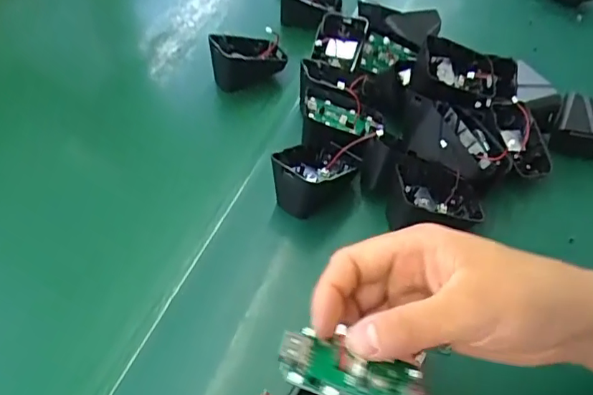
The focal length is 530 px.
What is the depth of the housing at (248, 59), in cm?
50.9
